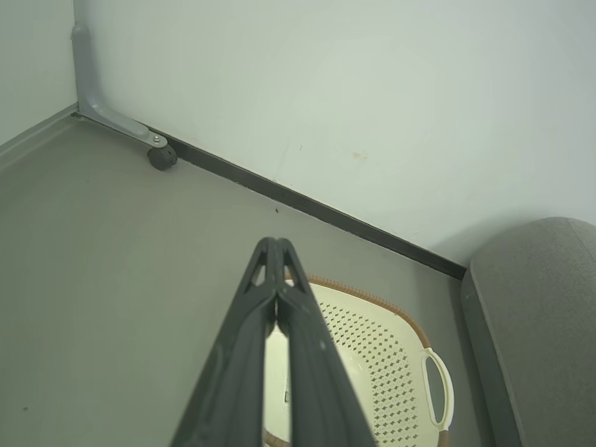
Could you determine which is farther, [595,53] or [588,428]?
[595,53]

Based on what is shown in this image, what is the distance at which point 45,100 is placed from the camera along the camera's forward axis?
0.54 metres

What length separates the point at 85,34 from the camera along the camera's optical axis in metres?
0.55

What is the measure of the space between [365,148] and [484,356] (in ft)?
1.62

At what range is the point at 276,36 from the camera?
55.4 cm

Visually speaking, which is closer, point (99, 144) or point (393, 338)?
point (393, 338)

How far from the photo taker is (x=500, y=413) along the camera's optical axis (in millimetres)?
540

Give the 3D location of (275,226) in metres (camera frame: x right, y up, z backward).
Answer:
(-0.052, -0.008, -0.731)

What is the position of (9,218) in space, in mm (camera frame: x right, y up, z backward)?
(-509, 10, -478)

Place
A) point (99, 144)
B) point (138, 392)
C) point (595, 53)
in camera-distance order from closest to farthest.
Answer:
point (138, 392) → point (595, 53) → point (99, 144)

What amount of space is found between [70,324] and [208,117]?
488 millimetres

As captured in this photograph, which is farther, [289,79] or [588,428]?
[289,79]

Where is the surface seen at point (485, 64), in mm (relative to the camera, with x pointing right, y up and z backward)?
(319, 271, -537)

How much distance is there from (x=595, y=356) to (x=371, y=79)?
57.2 cm

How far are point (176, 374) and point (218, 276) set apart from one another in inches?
7.63

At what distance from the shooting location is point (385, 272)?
0.78 meters

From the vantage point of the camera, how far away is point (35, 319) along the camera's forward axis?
40.3 cm

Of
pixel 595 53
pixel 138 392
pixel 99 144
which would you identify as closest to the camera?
pixel 138 392

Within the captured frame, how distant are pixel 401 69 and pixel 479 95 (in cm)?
14.9

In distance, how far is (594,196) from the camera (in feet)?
2.12

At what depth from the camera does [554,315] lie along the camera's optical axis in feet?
1.74

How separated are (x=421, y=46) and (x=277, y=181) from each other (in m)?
0.40

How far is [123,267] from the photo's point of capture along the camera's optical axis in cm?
51.2
